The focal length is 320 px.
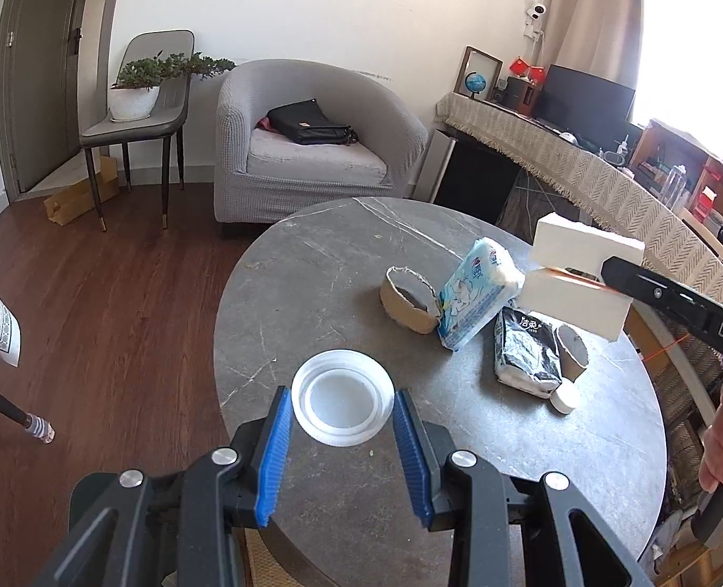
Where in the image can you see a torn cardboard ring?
[409, 306]

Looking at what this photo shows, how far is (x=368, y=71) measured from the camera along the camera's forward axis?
130.5 centimetres

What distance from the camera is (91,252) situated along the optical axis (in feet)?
2.965

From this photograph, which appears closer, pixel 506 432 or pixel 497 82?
pixel 506 432

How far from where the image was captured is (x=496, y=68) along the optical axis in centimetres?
135.8

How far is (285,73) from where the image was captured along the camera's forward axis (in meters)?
1.126

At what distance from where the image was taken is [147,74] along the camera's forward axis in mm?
733

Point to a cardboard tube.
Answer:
[573, 350]

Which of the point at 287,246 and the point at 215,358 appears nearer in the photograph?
the point at 215,358

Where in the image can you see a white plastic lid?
(343, 405)

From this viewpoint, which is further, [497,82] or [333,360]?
[497,82]

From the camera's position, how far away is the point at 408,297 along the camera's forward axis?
0.829 feet

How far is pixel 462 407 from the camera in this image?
0.641 ft

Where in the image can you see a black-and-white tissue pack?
[524,353]

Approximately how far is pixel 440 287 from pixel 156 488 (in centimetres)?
26.8

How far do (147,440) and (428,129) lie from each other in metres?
1.807

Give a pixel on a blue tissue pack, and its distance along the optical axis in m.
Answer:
[477,292], 0.206 m

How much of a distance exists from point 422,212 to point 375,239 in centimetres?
12.3

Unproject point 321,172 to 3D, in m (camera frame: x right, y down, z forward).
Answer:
(-0.125, -0.395, 0.994)

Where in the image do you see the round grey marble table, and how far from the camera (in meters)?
[324,261], 0.278 meters

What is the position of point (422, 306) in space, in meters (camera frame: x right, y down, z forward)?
(0.047, 0.010, 0.244)

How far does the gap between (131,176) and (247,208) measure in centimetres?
91.2

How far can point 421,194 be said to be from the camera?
169.2 cm
